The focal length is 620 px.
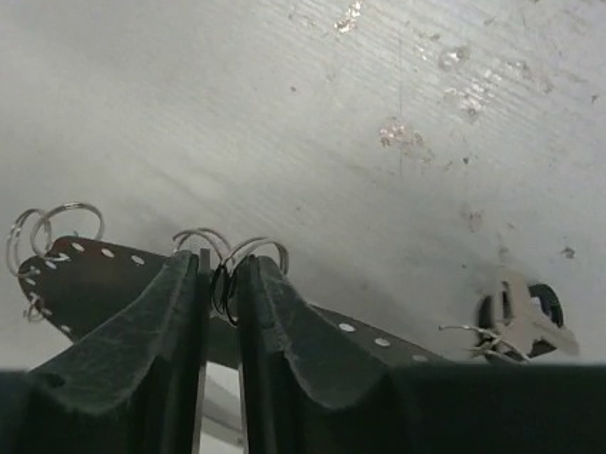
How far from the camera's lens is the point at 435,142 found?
22.2 cm

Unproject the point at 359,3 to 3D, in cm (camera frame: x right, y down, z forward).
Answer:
(2.0, -8.0, 22.0)

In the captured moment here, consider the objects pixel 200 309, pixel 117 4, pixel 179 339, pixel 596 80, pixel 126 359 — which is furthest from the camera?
pixel 117 4

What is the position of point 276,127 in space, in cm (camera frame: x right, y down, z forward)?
(-1.0, -3.7, 23.2)

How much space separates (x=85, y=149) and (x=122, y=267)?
3.99 inches

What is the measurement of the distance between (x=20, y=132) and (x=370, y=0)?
0.153 m

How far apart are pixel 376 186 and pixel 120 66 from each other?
111mm

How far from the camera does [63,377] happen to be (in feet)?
0.236

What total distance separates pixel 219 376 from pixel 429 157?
0.381 ft

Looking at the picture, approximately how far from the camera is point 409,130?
0.733ft

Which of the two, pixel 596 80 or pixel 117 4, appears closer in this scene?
pixel 596 80

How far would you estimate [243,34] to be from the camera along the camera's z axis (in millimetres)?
229

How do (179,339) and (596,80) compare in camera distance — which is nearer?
(179,339)

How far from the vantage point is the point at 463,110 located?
21.9cm

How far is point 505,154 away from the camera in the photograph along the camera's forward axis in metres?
0.219

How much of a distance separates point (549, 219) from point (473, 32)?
68 millimetres

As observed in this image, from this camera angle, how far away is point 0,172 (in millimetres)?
256

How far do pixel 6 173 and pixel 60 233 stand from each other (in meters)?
0.036

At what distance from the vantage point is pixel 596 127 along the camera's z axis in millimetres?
213

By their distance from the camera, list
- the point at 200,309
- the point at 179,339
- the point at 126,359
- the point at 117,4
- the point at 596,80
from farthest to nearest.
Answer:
the point at 117,4
the point at 596,80
the point at 200,309
the point at 179,339
the point at 126,359

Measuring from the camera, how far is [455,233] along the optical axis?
0.740 ft

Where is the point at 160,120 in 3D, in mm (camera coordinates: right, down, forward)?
(-56, -42, 240)
